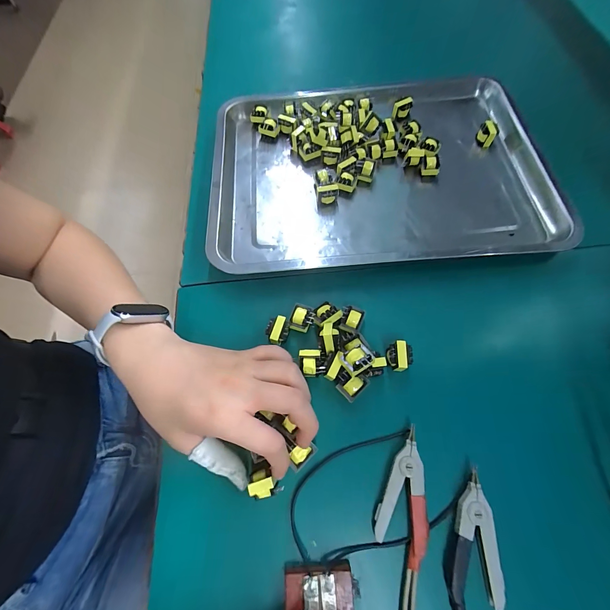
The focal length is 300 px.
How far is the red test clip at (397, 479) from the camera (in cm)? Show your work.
Opposite edges: (412, 424), (412, 571)
Physical span ≈ 11.7 cm
Span in pixels = 571 - 424 = 147 px
Distance from the camera = focal length * physical span / span in pixels = 300 * 11.7 / 147 = 23.9 cm
